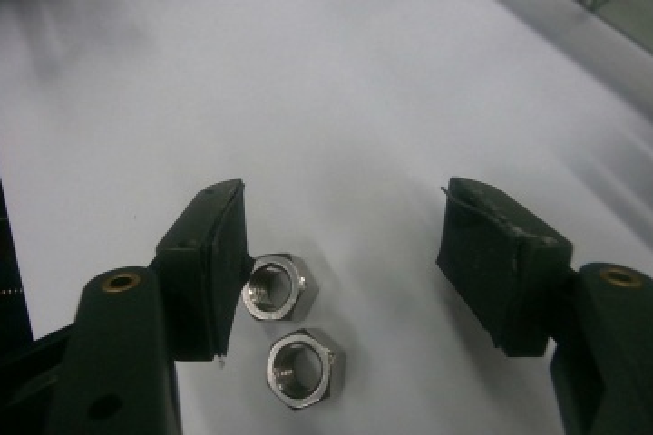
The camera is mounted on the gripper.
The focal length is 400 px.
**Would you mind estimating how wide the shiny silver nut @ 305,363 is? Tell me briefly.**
About 2.3 cm.

